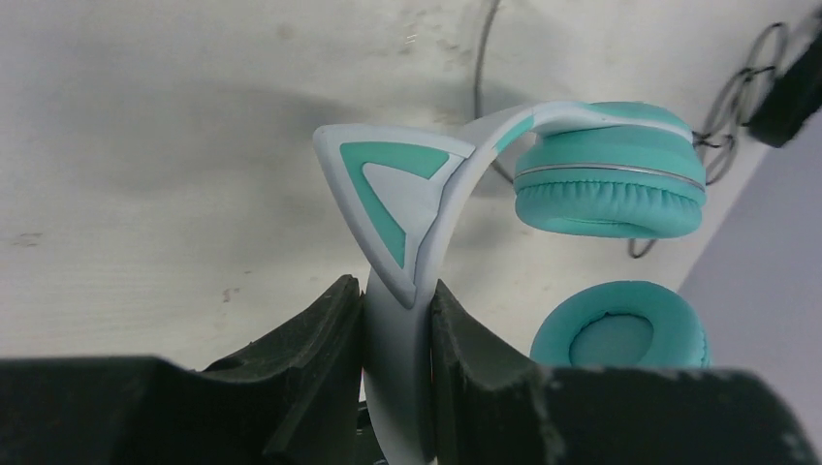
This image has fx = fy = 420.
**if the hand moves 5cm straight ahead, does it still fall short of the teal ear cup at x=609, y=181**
No.

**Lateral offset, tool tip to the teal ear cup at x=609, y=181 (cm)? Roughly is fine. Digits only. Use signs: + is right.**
+8

